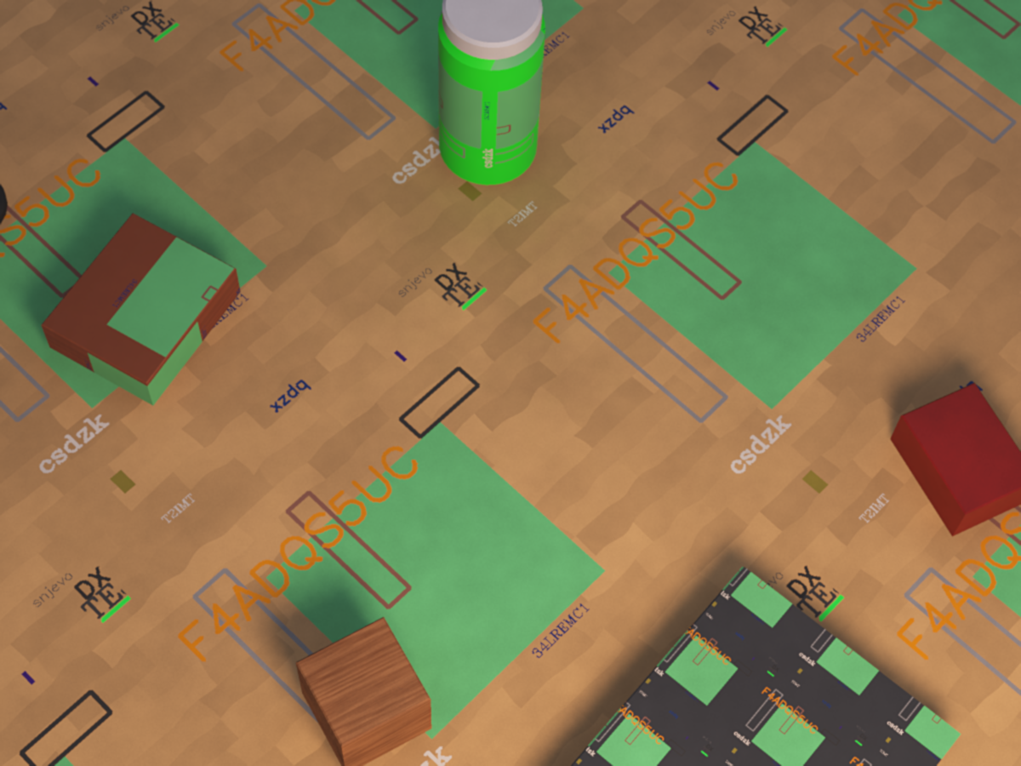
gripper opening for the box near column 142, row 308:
8.2 centimetres
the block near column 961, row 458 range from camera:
110.4 centimetres
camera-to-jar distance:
112.3 centimetres
